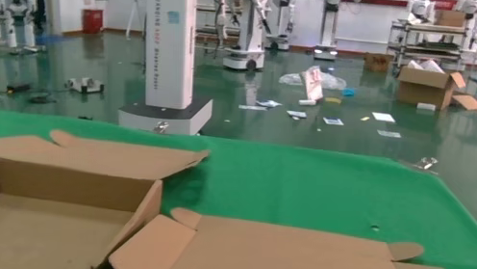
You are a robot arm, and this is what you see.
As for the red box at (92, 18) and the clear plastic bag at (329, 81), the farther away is the red box.
